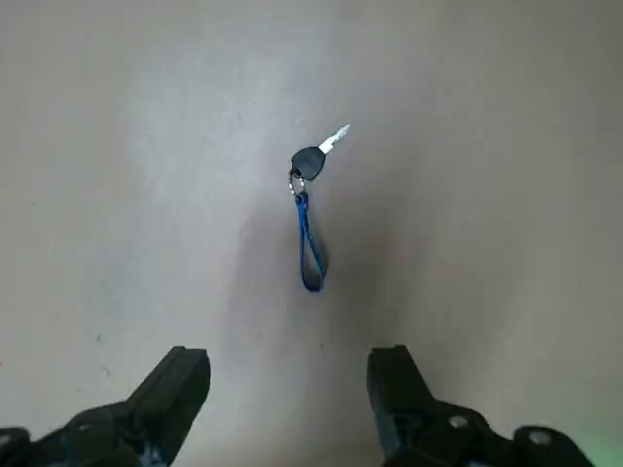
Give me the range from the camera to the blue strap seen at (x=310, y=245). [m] ~0.359 metres
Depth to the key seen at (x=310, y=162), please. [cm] ~34.5 centimetres
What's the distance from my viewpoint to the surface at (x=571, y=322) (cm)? ~39.6 centimetres
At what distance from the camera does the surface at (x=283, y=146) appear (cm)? ~34.3 centimetres
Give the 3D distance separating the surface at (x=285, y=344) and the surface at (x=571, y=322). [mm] ~303 millimetres
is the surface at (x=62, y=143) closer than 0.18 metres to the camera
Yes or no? No
